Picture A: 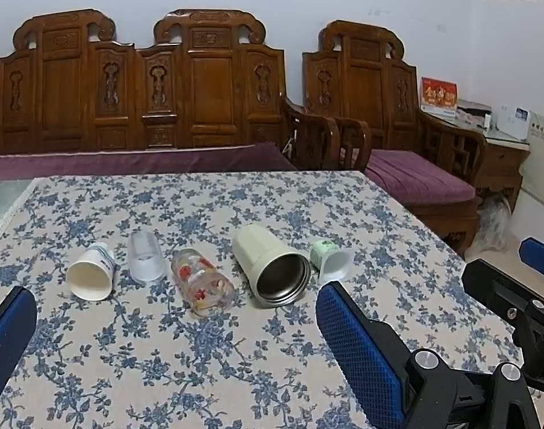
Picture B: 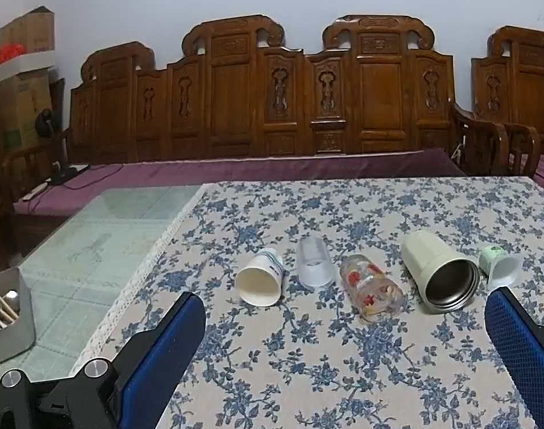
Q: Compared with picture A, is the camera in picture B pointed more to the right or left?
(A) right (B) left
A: (B)
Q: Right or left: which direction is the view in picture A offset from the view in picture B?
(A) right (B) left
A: (A)
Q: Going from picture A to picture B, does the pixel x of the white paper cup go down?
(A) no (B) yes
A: (A)
